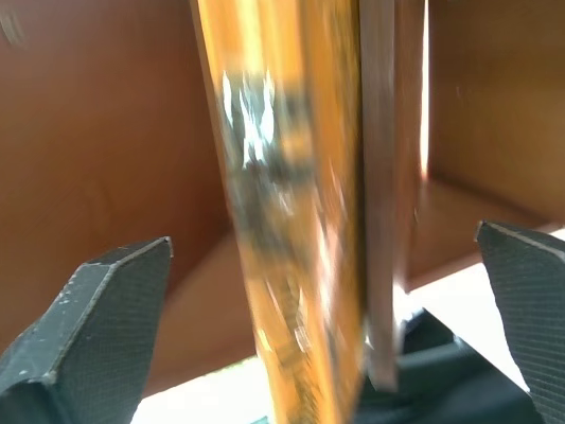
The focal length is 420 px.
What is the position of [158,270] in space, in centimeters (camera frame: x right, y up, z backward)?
(-2.8, -1.3, -9.3)

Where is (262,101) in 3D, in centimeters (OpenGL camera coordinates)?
(-0.4, 2.3, -8.7)

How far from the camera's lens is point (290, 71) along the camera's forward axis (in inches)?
3.35

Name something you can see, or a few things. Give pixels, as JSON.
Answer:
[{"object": "book", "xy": [286, 233]}]

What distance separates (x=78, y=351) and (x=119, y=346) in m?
0.01

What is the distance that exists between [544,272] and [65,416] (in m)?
0.09

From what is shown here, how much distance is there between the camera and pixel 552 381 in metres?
0.07

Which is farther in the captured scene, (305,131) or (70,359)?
(305,131)

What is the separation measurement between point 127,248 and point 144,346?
2.1 cm

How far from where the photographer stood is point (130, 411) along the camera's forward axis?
7.9 cm

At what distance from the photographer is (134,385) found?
7.9 cm

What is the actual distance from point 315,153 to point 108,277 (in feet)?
0.15

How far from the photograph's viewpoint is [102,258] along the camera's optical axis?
3.48 inches

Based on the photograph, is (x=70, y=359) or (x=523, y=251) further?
(x=523, y=251)

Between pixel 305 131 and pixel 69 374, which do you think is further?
pixel 305 131

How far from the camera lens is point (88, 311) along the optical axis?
6.6 cm

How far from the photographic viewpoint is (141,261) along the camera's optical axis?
84mm

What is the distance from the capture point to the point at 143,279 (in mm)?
84
